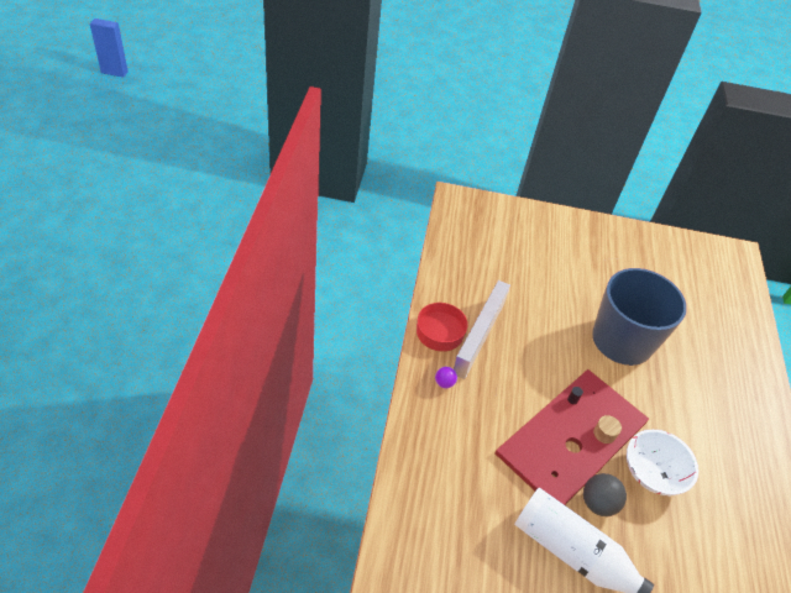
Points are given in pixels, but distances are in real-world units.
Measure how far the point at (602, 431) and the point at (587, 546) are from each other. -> ~189 millimetres
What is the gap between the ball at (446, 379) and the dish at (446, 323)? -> ~43 millimetres
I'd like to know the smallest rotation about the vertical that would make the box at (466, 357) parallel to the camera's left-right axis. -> ~64°
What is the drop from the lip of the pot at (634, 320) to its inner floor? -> ~102 millimetres
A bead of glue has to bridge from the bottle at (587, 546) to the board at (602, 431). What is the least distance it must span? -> ~11 millimetres
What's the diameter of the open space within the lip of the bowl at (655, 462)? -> ~92 millimetres
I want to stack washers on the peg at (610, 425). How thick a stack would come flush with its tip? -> ~23 millimetres
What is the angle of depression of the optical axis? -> ~49°
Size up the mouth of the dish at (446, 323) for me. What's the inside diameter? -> ~78 millimetres
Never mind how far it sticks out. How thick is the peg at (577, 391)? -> ~17 millimetres
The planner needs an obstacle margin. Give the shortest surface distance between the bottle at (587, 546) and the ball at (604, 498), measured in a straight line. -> ~27 millimetres
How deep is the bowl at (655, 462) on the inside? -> ~31 millimetres
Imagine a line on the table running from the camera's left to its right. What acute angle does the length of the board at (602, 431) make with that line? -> ~43°
